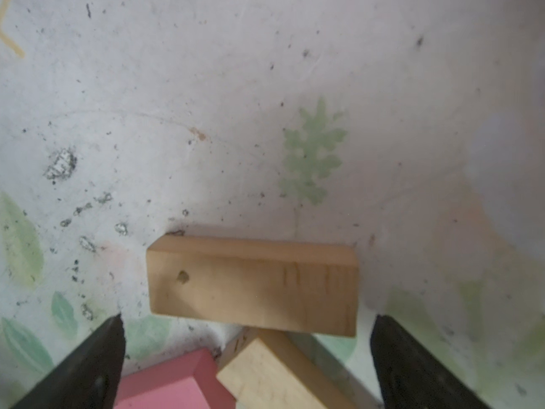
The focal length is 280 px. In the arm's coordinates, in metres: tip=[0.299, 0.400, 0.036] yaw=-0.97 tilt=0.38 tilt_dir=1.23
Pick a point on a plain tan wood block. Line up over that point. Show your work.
Plain tan wood block: at (257, 283)
Where the gripper would land: (250, 317)
Gap right in the picture ~ 0.003 m
Gap up in the picture ~ 0.013 m
Picture right, in the arm's axes = (cos(yaw), sin(yaw)) = (cos(-0.97), sin(-0.97)) = (0.565, -0.825)
Picture up, in the arm's axes = (-sin(yaw), cos(yaw)) = (0.825, 0.565)
Move = gap right * picture right + gap up * picture up = 0.003 * (0.565, -0.825) + 0.013 * (0.825, 0.565) = (0.012, 0.005) m
New position = tip + move = (0.299, 0.400) + (0.012, 0.005) = (0.311, 0.405) m
Length of the move = sqrt(0.012**2 + 0.005**2) = 0.013 m
Lined up before the move (within 0.02 m)? 0.013 < 0.02, so yes
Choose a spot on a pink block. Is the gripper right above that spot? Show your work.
Pink block: at (179, 383)
Where the gripper would land: (250, 317)
Gap right in the picture ~ -0.028 m
Gap up in the picture ~ -0.030 m
Picture right, in the arm's axes = (cos(yaw), sin(yaw)) = (cos(-0.97), sin(-0.97)) = (0.565, -0.825)
Picture up, in the arm's axes = (-sin(yaw), cos(yaw)) = (0.825, 0.565)
Move = gap right * picture right + gap up * picture up = -0.028 * (0.565, -0.825) + (-0.030) * (0.825, 0.565) = (-0.041, 0.006) m
New position = tip + move = (0.299, 0.400) + (-0.041, 0.006) = (0.258, 0.406) m
Length of the move = sqrt((-0.041)**2 + 0.006**2) = 0.041 m
Lined up (within 0.02 m)? 0.041 >= 0.02, so no
